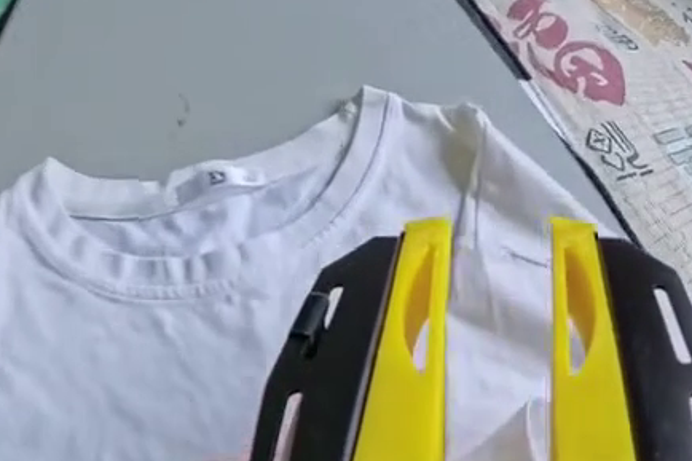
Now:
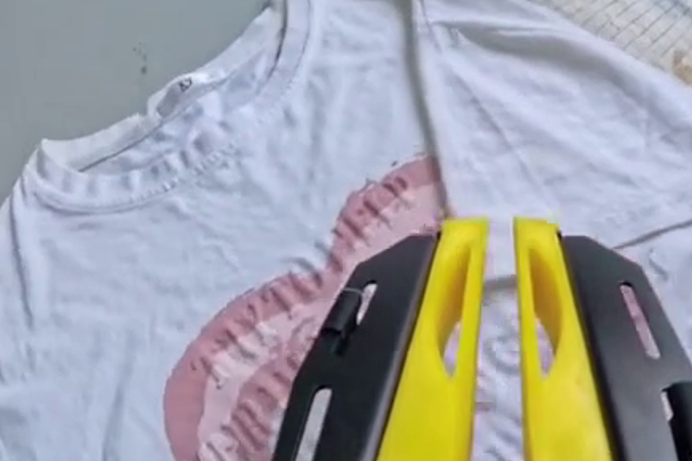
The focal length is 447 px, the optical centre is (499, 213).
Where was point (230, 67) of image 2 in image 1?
[272, 174]
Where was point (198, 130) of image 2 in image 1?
[213, 241]
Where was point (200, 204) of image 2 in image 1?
[188, 334]
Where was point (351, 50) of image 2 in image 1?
[409, 206]
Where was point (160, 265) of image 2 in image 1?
[125, 385]
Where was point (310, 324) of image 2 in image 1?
out of view
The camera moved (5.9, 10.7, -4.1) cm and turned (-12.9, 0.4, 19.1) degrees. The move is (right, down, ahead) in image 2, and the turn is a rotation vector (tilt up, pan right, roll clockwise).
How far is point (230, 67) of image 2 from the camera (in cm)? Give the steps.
In image 1: (272, 174)
Lens distortion: too large to triangulate
Depth by eye: about 41.2 cm
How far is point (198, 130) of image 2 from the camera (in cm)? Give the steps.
In image 1: (213, 241)
Lens distortion: too large to triangulate
Depth by eye: about 37.3 cm
